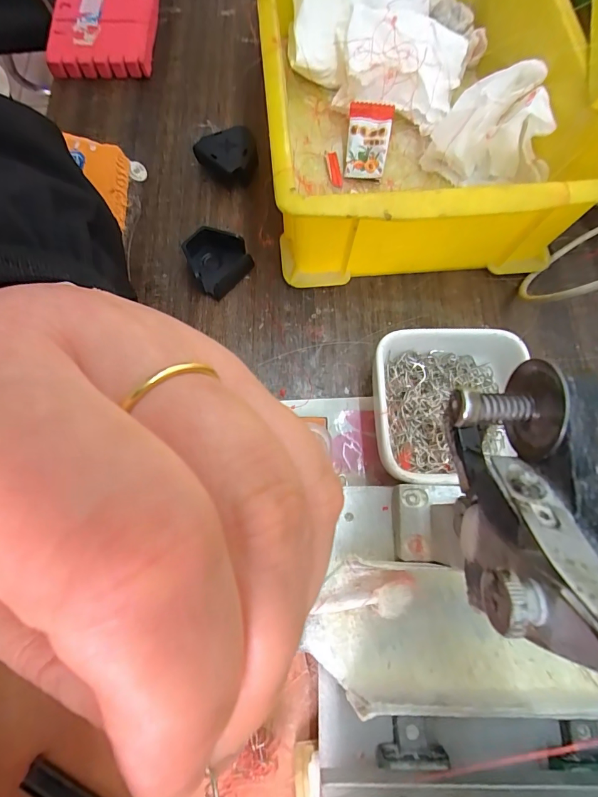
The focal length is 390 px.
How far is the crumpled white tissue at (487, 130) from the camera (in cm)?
24.3
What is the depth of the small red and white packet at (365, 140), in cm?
26.5
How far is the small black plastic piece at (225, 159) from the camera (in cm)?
26.6
